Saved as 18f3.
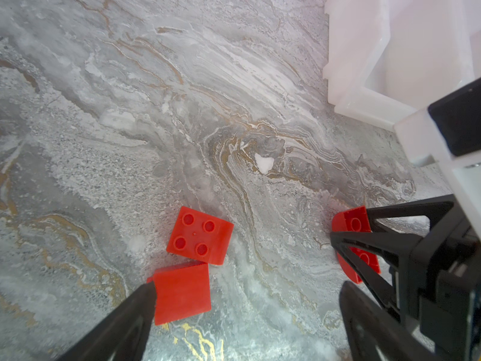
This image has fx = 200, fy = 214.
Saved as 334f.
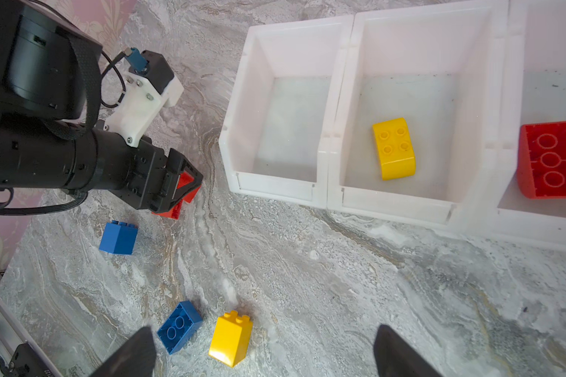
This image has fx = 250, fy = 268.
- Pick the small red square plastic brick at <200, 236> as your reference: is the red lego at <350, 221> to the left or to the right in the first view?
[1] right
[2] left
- [1] right
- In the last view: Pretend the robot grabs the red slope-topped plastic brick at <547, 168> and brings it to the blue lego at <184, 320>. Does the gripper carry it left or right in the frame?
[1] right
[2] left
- [2] left
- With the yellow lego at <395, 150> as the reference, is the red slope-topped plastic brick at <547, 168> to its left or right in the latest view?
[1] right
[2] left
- [1] right
